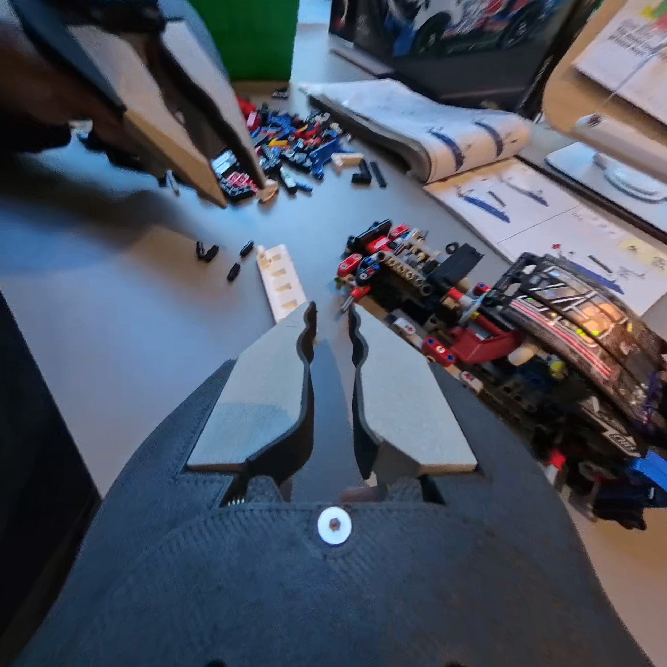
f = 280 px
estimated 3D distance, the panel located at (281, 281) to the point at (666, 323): 36 centimeters
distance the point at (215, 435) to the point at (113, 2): 24 centimeters
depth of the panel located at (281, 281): 22 centimeters
